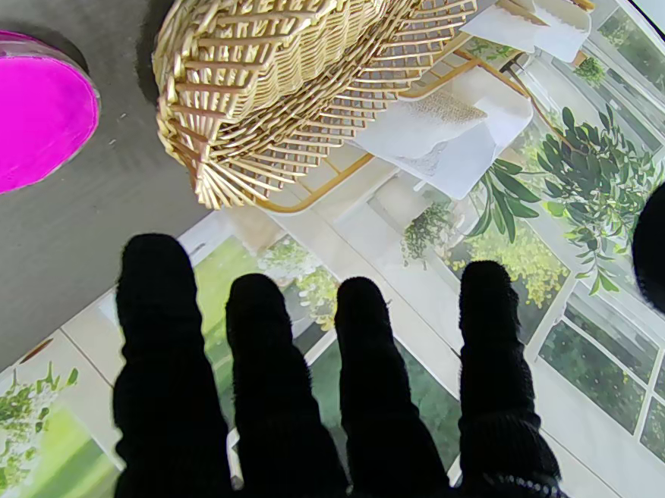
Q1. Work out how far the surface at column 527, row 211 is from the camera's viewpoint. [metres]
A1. About 0.667 metres

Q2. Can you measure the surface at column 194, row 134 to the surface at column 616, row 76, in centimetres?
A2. About 105.2 centimetres

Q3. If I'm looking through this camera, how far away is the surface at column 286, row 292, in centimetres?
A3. About 53.9 centimetres

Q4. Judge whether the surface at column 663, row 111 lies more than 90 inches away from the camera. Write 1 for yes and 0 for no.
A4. 0

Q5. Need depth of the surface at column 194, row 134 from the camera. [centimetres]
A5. About 24.2 centimetres

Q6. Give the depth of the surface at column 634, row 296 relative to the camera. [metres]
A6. About 0.670 metres

